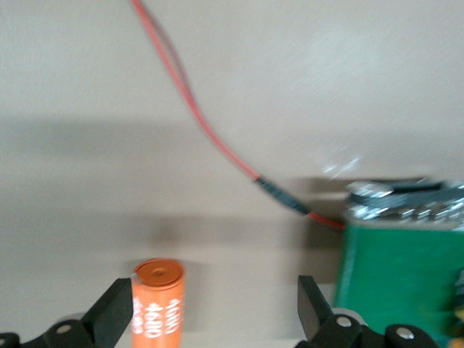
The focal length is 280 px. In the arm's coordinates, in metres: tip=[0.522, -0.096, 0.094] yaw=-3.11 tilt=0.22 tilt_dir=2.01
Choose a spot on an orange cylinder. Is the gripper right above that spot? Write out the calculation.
Orange cylinder: pixel (158, 278)
Going straight down, the gripper lands at: (213, 212)
Gap right in the image ≈ -0.050 m
Gap up in the image ≈ -0.046 m
Image right, in the arm's axes = (cos(yaw), sin(yaw)) = (cos(-3.11), sin(-3.11)) = (-1.000, -0.032)
Image up, in the arm's axes = (-sin(yaw), cos(yaw)) = (0.032, -1.000)
Move = gap right × image right + gap up × image up = -0.050 × (-1.000, -0.032) + (-0.046) × (0.032, -1.000) = (0.049, 0.048) m
Goal = tip + move = (0.522, -0.096) + (0.049, 0.048) = (0.571, -0.048) m
Length of the move = √(0.049² + 0.048²) = 0.069 m
Lined up (within 0.02 m)? 0.069 ≥ 0.02, so no
